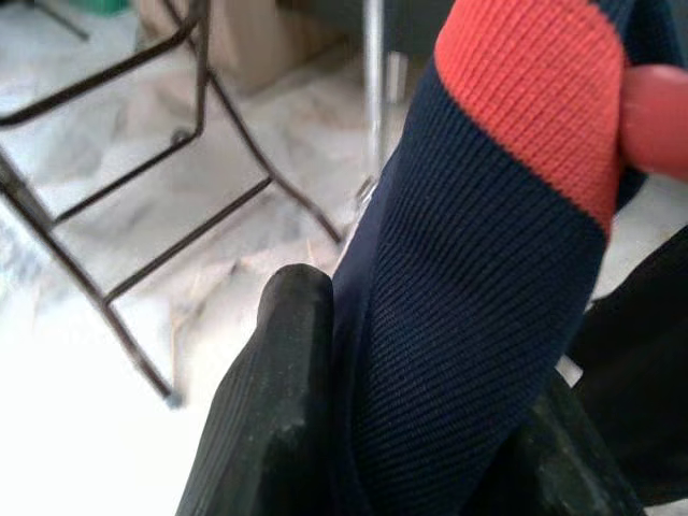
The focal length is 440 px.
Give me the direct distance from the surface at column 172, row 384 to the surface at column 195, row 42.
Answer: They're about 60.7cm apart.
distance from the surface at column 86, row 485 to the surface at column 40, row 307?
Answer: ~37.8cm
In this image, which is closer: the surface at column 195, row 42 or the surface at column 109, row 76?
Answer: Should be the surface at column 109, row 76.
